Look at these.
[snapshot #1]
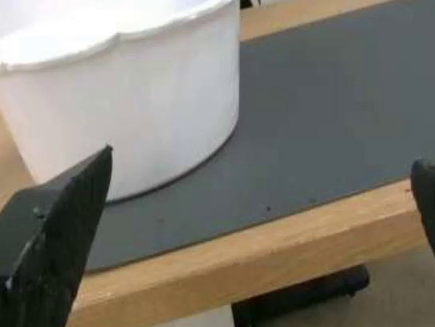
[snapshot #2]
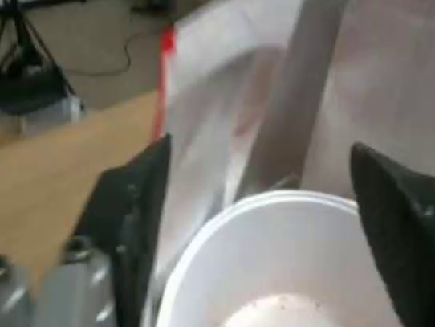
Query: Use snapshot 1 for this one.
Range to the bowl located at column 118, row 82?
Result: 25.8 cm
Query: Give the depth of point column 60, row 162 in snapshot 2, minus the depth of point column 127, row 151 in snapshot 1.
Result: 27.8 cm
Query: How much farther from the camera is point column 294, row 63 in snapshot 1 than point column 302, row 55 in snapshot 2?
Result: 14.6 cm
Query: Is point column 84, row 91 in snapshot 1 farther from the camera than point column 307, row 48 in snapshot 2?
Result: no
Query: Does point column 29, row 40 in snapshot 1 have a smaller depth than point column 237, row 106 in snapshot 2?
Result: no
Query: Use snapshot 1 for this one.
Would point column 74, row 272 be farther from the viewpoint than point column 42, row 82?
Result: no
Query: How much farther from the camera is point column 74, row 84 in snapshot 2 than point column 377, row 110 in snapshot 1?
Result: 190.6 cm
